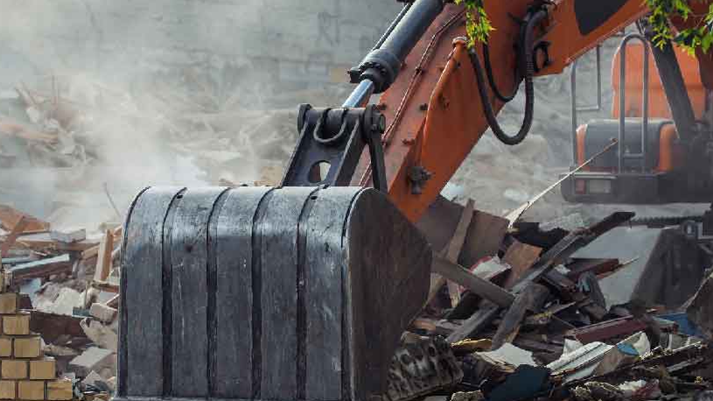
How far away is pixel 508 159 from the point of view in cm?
2739

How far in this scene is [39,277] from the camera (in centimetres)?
1248

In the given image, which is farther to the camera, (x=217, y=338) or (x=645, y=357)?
(x=645, y=357)

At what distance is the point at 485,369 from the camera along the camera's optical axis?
8.85 m

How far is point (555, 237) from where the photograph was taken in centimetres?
1240

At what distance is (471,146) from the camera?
9.06 metres

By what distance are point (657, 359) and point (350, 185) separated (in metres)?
2.76

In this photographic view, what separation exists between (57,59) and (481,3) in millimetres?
20985

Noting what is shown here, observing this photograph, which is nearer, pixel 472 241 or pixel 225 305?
pixel 225 305

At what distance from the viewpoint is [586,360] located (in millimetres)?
9427

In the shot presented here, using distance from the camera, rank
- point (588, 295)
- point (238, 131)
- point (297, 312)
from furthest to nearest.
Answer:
point (238, 131), point (588, 295), point (297, 312)

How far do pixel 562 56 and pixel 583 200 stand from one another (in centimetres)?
550

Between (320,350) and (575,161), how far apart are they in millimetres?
8467

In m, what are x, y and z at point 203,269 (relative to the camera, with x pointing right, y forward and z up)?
(-0.77, 7.32, -0.34)

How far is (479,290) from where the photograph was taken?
35.2 feet

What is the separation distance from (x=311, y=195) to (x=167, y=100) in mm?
19678

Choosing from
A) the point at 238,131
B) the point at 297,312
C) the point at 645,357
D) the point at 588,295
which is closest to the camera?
the point at 297,312

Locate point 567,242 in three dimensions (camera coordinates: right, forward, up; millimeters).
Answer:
(1714, 12103, -339)

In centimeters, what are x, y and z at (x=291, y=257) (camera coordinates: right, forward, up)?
(-32, 719, -28)

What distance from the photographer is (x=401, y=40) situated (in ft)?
28.3

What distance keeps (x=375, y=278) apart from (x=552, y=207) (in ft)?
37.4

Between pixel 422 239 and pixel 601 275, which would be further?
pixel 601 275

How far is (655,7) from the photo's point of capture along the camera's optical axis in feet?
21.9
